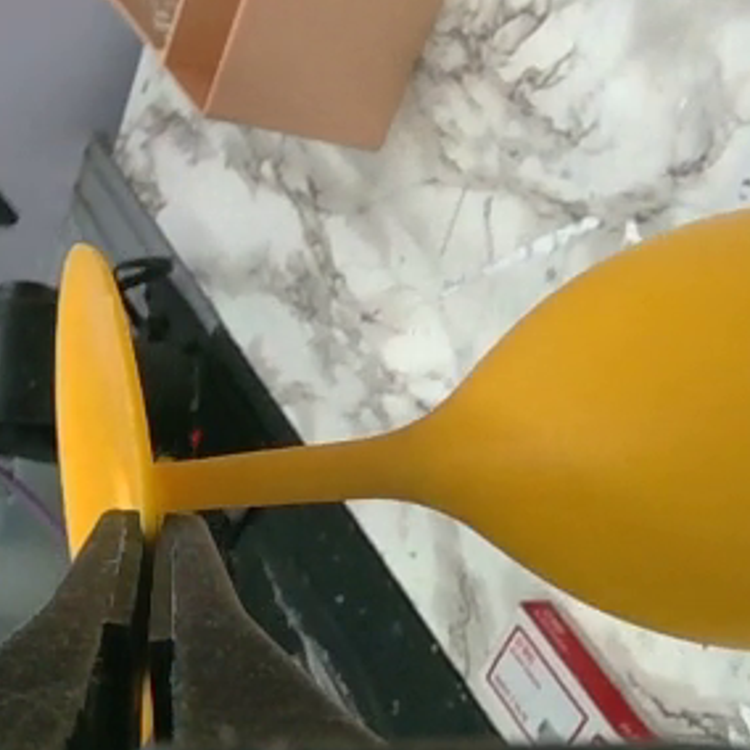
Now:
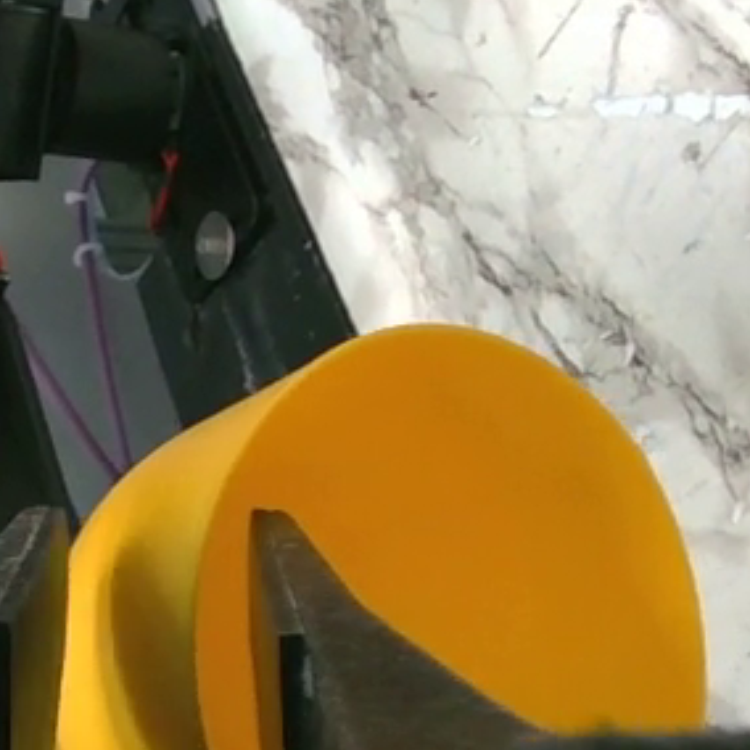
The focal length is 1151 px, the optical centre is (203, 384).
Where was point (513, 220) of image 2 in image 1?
[447, 376]
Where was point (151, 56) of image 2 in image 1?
[173, 358]
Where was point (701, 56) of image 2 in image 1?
[540, 210]
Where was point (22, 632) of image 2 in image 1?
on the gripper
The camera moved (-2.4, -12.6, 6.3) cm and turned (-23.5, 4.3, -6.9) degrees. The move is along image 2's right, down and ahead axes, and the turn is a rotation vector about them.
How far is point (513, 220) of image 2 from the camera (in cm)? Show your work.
Match in image 1: (447, 376)
Lens distortion: small
Corrected for the turn = (447, 376) rotated by (23.5, -4.3, 6.9) degrees = (404, -93)
Disparity in y = -93 − 220 = -313 px
Pixels from centre = -93 − 384 = -477 px
Depth = (focal length × move down − pixels from centre × move ahead) / disparity = (1151 × (-12.6) − (-477) × 6.3) / (-313) = (-14502.6 − (-3005.1)) / (-313) = -11497.5 / (-313) = 36.7 cm
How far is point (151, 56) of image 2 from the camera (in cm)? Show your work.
Match in image 1: (173, 358)
Lens distortion: small
Corrected for the turn = (173, 358) rotated by (23.5, -4.3, 6.9) degrees = (112, -158)
Disparity in y = -158 − 56 = -214 px
Pixels from centre = -158 − 384 = -542 px
Depth = (focal length × move down − pixels from centre × move ahead) / disparity = (1151 × (-12.6) − (-542) × 6.3) / (-214) = (-14502.6 − (-3414.6)) / (-214) = -11088 / (-214) = 51.8 cm
